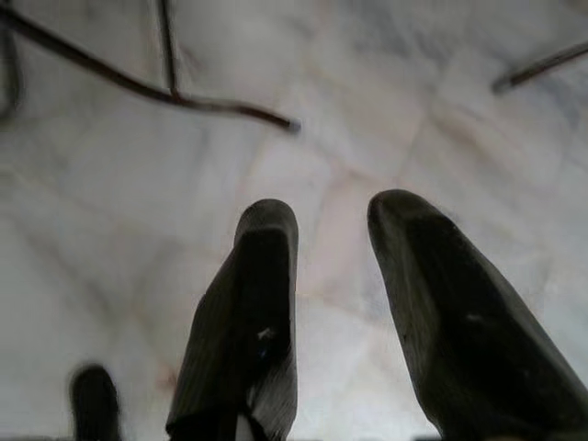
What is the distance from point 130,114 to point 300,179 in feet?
1.33

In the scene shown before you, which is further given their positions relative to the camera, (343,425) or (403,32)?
(403,32)

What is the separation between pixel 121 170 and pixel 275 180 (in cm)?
33.1

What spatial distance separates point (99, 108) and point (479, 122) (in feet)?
2.69

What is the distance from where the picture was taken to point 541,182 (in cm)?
77.2

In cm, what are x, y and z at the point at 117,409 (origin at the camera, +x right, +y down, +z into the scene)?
(-26.9, 28.1, 53.3)

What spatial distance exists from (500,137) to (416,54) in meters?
0.25

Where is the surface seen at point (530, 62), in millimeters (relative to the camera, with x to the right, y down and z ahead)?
(498, -338, 804)

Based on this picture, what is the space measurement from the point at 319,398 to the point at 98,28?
90.6cm

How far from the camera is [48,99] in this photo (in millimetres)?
808

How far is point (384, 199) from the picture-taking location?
3.93 inches

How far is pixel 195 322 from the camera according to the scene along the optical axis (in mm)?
70

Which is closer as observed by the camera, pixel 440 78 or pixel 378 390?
pixel 378 390

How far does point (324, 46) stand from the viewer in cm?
81.1

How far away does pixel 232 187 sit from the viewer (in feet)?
2.31

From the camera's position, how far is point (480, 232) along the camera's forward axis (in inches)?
29.19

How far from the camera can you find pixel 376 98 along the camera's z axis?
2.577 ft

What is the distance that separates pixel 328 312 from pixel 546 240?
471 mm

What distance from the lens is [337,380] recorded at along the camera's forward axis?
0.64 meters

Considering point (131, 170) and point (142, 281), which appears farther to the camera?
point (131, 170)

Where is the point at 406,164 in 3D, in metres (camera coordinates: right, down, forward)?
(0.215, -0.106, 0.752)
